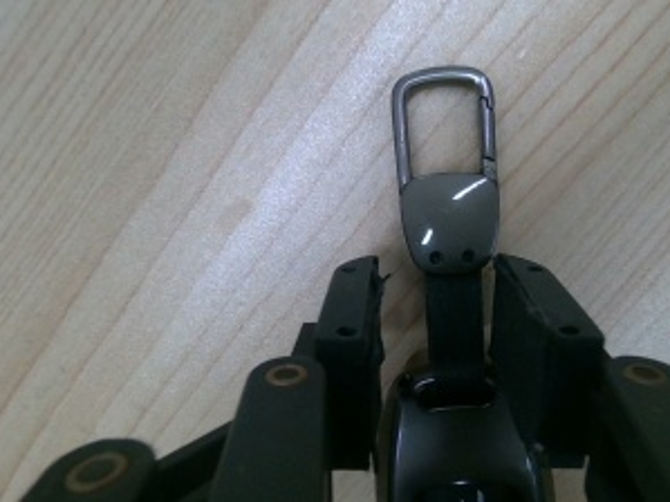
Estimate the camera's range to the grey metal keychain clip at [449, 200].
About 90 mm.
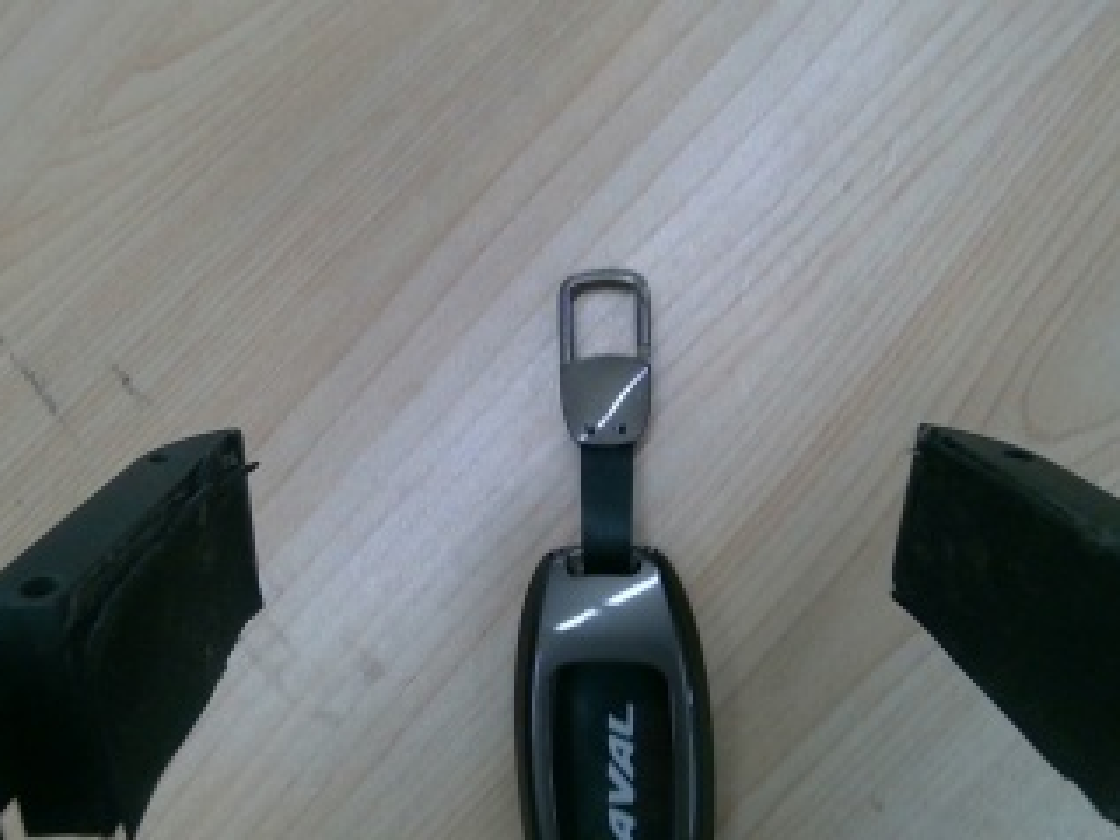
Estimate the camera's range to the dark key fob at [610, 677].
About 161 mm.
